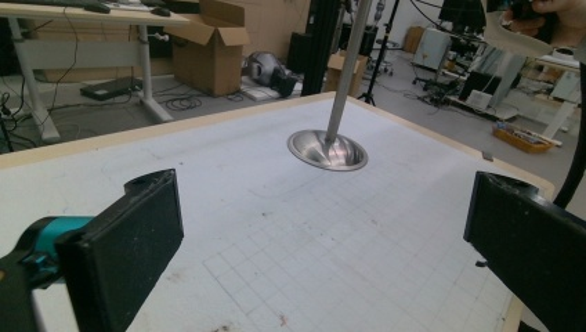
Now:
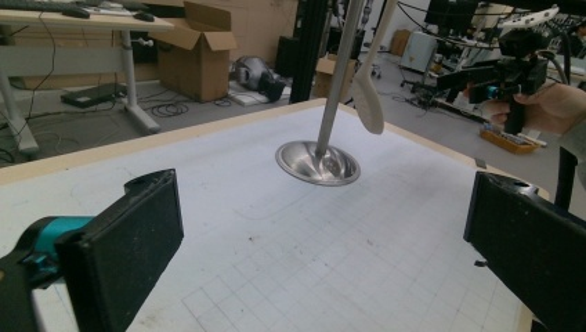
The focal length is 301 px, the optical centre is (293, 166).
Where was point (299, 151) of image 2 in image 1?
[309, 139]
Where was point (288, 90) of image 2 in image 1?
[299, 86]
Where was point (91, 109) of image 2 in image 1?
[109, 102]
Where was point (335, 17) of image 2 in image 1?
[347, 13]
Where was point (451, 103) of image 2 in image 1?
[464, 101]
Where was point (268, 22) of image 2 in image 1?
[281, 18]
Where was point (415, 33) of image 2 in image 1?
[429, 30]
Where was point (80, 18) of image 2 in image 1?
[101, 13]
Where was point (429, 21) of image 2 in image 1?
[443, 18]
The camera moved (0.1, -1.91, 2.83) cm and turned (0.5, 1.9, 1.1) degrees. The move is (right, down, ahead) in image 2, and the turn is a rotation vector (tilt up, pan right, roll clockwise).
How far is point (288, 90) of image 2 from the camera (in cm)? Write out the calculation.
Match in image 1: (299, 86)
Lens distortion: small
Without the rotation = (299, 86) rotated by (-0.5, -1.9, -1.1) degrees = (288, 89)
Shift in y = 89 − 90 = -1 px, too small to triangulate
Depth ≈ 282.2 cm
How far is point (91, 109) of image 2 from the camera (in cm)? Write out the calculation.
Match in image 1: (109, 102)
Lens distortion: small
Without the rotation = (109, 102) rotated by (-0.5, -1.9, -1.1) degrees = (94, 107)
Shift in x = 94 − 91 = 3 px, too small to triangulate
Depth ≈ 193.0 cm
